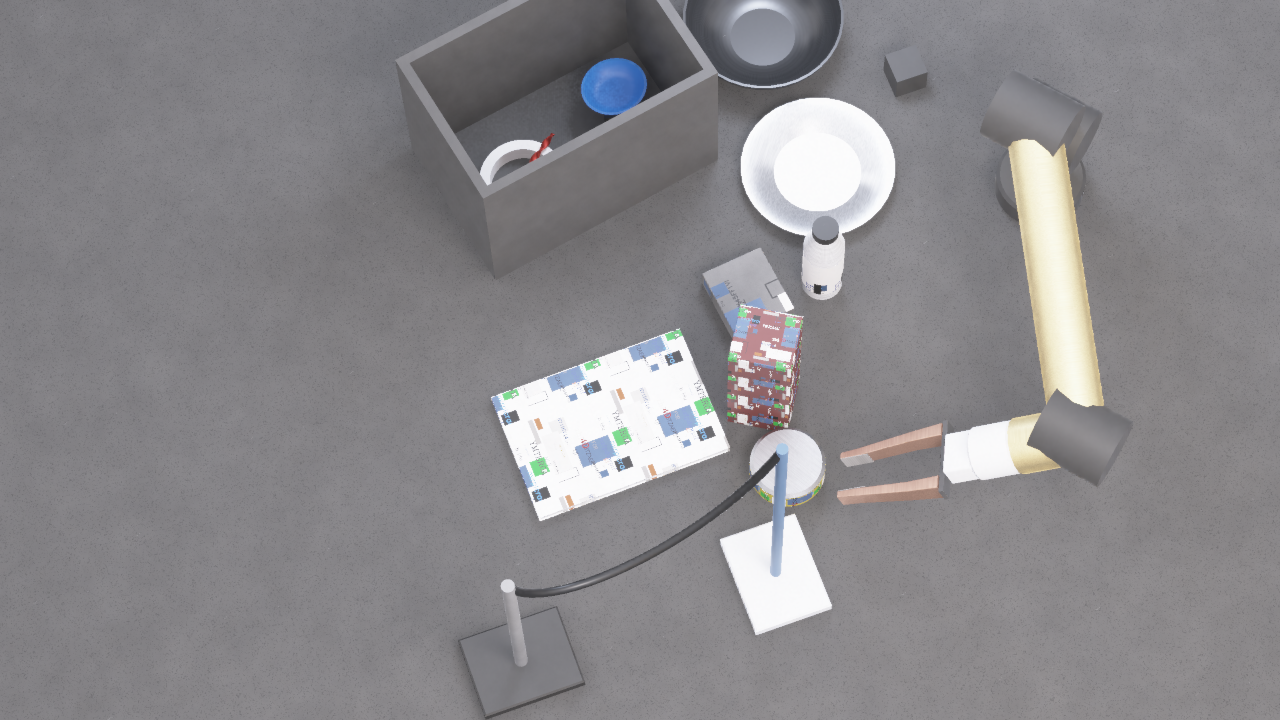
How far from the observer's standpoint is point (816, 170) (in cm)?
381.2

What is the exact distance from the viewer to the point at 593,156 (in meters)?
3.630

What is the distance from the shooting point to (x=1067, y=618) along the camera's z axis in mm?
3599

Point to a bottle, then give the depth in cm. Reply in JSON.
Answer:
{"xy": [823, 259], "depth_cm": 365.5}

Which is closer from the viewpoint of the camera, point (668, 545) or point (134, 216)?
point (668, 545)

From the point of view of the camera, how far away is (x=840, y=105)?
3.829 meters

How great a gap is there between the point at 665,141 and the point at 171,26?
0.644 metres

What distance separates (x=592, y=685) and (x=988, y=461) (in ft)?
1.654

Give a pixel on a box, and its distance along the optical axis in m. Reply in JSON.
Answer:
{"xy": [745, 287], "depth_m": 3.731}

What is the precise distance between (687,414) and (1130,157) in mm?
613

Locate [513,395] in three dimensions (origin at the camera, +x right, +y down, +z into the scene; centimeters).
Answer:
(-14.4, 4.0, 370.3)

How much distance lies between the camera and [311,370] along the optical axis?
373.2 centimetres

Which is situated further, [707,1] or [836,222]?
[707,1]

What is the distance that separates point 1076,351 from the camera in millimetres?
3434

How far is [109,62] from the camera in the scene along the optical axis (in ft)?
12.765

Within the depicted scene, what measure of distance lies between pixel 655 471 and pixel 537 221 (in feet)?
1.030

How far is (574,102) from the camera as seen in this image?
385.4 cm

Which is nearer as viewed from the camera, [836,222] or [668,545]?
[668,545]

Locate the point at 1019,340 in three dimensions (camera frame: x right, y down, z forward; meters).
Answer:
(0.434, -0.022, 3.728)
